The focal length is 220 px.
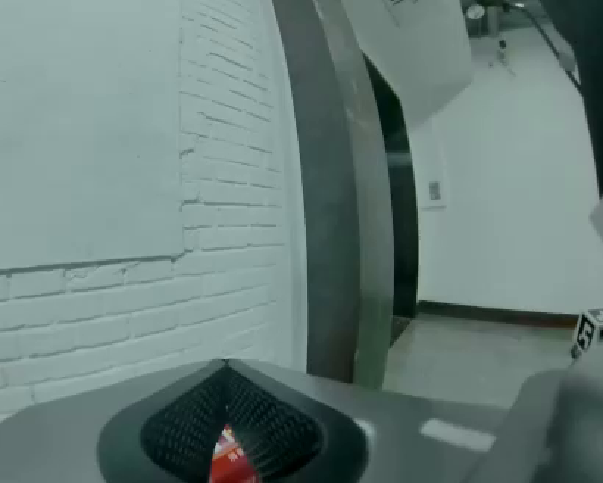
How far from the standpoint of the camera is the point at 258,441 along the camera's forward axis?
2.88 inches

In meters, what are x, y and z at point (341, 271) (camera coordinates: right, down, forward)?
(0.142, 0.103, 0.788)

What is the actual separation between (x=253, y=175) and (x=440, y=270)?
3350mm

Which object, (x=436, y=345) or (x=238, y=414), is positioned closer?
(x=238, y=414)

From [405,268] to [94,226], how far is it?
335.0cm

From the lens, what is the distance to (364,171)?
810 millimetres

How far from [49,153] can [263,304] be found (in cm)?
68.3

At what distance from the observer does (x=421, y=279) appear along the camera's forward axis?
328.3cm

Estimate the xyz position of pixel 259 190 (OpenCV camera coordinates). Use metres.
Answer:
(-0.128, -0.164, 0.695)

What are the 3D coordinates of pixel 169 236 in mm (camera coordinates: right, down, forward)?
(-295, -15, 443)

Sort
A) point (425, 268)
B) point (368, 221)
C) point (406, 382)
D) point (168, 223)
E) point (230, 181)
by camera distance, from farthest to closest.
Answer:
point (425, 268)
point (406, 382)
point (368, 221)
point (230, 181)
point (168, 223)

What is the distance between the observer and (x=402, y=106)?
302.7 cm

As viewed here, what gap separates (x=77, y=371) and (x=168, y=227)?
37.4 cm

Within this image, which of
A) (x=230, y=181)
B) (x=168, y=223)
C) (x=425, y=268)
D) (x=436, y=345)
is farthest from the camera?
(x=425, y=268)

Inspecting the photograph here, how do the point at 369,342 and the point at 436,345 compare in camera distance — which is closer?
the point at 369,342

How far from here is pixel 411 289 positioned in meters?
3.161

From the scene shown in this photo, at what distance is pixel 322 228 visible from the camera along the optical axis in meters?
0.817

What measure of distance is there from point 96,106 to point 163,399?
0.574 metres

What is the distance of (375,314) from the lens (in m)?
0.894

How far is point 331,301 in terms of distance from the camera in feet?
2.647

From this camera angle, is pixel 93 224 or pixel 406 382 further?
pixel 406 382

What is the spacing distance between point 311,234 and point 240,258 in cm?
31.6

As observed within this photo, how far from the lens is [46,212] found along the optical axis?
23.0cm
